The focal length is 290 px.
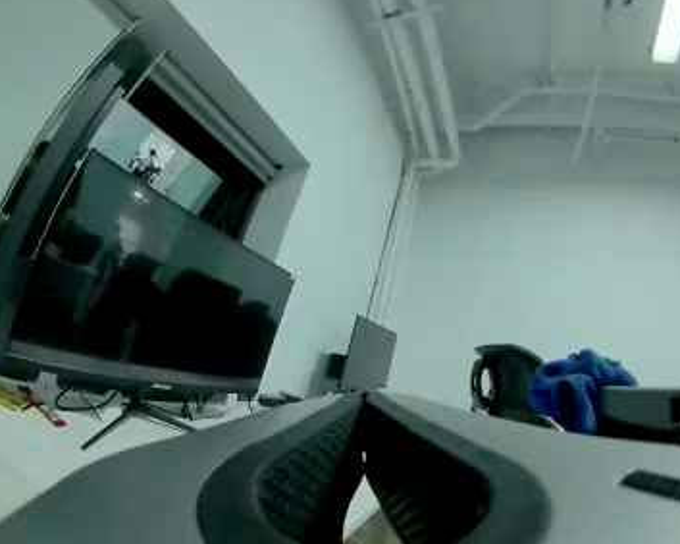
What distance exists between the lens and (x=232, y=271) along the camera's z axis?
2.212 feet

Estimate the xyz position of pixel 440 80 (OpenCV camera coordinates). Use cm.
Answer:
(63.5, -124.3, 158.9)

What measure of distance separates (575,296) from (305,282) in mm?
1900

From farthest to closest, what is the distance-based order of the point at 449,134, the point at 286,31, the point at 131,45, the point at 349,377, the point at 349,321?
the point at 449,134 → the point at 349,321 → the point at 349,377 → the point at 286,31 → the point at 131,45

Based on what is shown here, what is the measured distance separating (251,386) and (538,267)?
2.11 metres

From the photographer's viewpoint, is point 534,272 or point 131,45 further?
point 534,272

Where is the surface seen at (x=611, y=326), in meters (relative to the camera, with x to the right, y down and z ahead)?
(1.895, 0.416, 1.545)

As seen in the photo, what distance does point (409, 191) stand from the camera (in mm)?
2283

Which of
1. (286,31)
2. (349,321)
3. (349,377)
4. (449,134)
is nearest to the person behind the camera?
(286,31)

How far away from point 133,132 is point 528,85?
112.38 inches

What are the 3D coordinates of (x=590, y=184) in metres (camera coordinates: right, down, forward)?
(2.113, -0.729, 1.892)

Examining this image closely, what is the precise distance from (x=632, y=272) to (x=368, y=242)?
201.6cm

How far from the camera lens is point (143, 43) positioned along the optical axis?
2.362 ft

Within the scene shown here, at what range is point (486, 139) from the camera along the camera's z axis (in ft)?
8.06

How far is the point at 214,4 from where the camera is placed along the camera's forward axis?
0.69 meters

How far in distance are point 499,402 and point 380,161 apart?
1711 mm

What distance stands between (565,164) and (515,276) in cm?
118.7

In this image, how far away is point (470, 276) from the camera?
2118 millimetres

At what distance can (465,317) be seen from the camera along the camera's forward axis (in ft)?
6.69

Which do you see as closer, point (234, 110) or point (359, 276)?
point (234, 110)

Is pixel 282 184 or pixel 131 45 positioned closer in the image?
pixel 131 45

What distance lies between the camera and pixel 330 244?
1.50 m

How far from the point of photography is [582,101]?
70.25 inches
